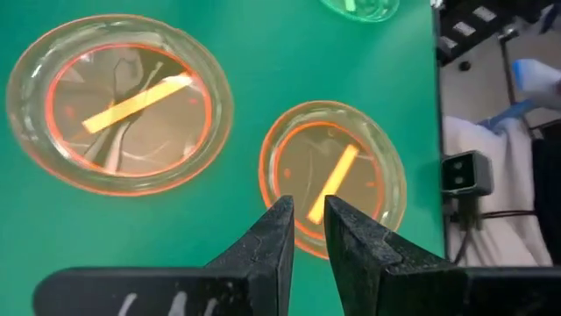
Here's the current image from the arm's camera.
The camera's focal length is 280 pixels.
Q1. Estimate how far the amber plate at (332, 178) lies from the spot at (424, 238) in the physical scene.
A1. 13.1 centimeters

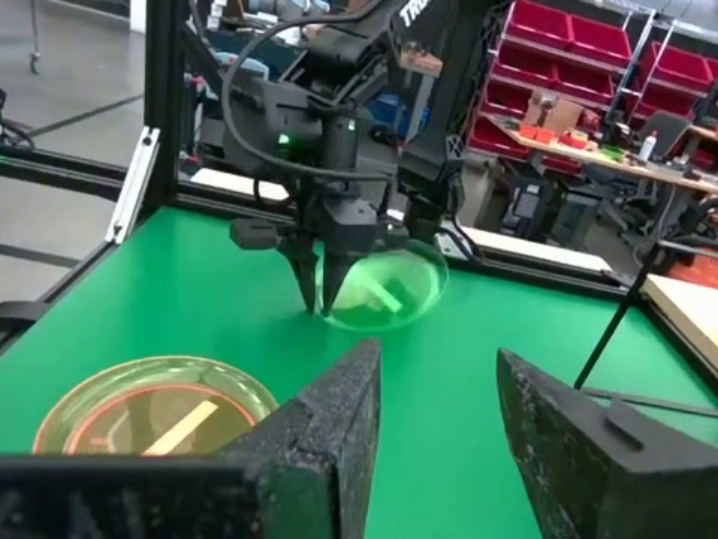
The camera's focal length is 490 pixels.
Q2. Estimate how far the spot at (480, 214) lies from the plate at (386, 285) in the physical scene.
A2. 270.3 centimeters

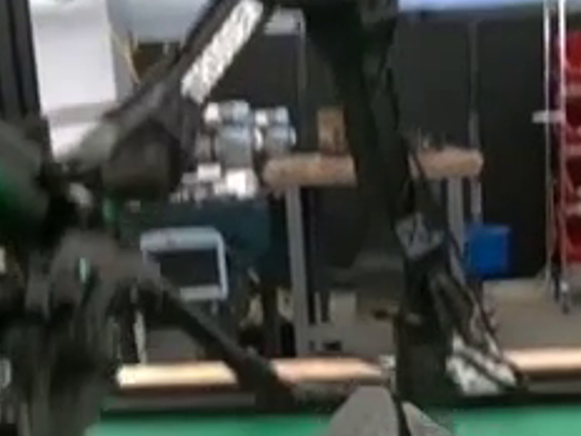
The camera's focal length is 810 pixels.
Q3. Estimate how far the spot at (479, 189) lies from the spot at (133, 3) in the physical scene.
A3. 234.6 centimeters

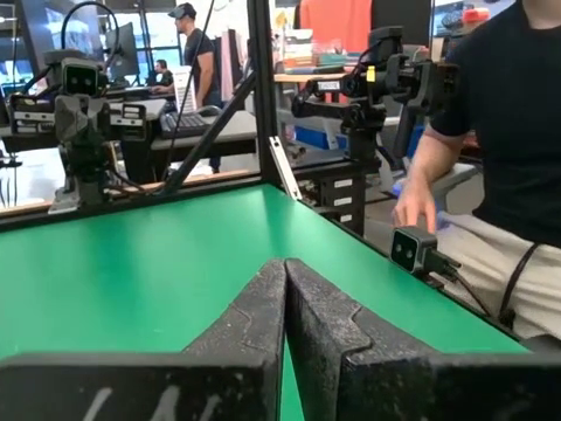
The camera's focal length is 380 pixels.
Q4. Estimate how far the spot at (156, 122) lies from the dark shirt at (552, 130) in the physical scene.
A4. 89.1 centimeters

